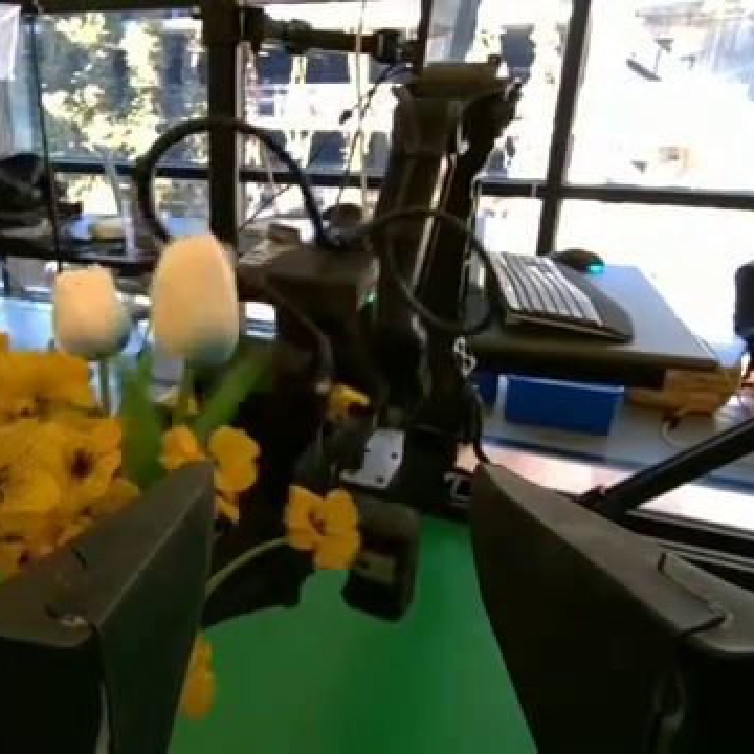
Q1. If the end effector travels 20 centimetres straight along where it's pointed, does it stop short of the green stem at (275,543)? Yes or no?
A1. no

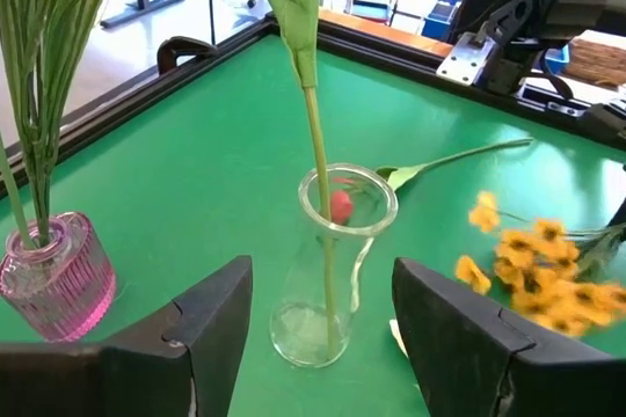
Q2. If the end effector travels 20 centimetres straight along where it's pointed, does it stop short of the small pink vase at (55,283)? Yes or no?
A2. no

